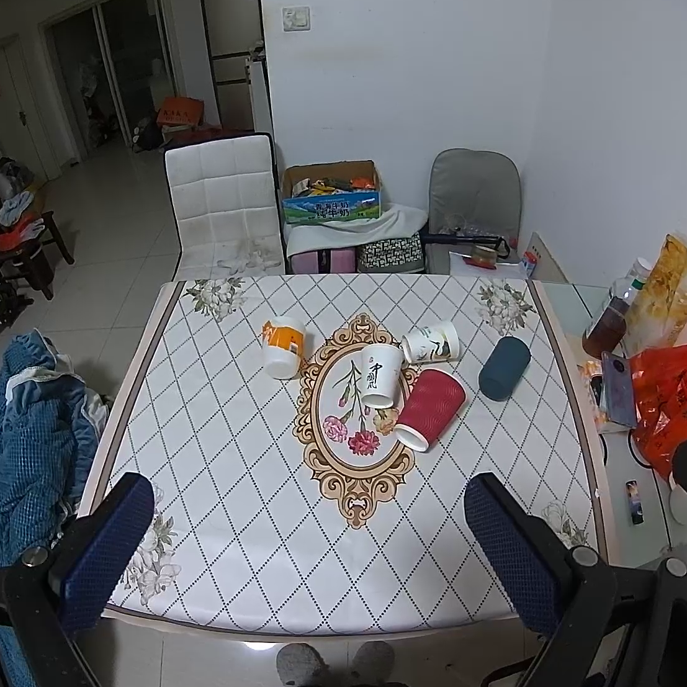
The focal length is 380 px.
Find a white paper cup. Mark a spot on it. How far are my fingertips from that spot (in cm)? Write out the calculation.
Where the fingertips would meet: pixel (305, 466), depth ~ 13.1 cm
White paper cup: pixel (281, 332), depth ~ 69.6 cm
Forward = object depth - fingertip depth = 69.6 - 13.1 = 56.5 cm
Right of the fingertips ~ -4.5 cm
Down from the fingertips ~ -10.0 cm
Straight-line distance = sqrt(forward**2 + right**2 + down**2) = sqrt(56.5**2 + (-4.5)**2 + (-10.0)**2) = 57.6 cm
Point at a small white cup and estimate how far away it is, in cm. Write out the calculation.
Pixel: (381, 360)
Edge pixels: (381, 344), (381, 408)
Apparent size = 408 - 344 = 64 px
Real size ~ 11.3 cm
Distance = focal length * real size / apparent size = 380 * 11.3 / 64 = 67.1 cm
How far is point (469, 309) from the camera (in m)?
0.798
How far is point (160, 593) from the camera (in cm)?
47.6
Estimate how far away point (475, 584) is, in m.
0.460
